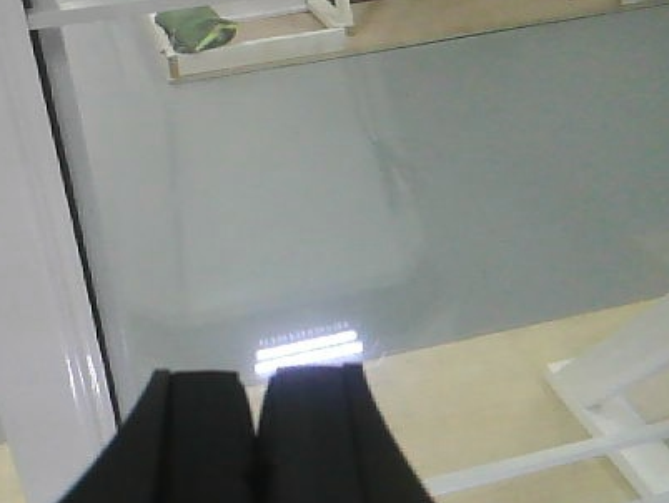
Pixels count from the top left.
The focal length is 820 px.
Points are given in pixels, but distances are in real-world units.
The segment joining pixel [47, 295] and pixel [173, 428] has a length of 470 mm.
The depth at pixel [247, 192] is 559 mm.
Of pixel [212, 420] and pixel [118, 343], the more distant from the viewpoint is pixel [118, 343].
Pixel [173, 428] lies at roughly 100 mm from the camera.
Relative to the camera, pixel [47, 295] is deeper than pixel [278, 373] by 427 mm.
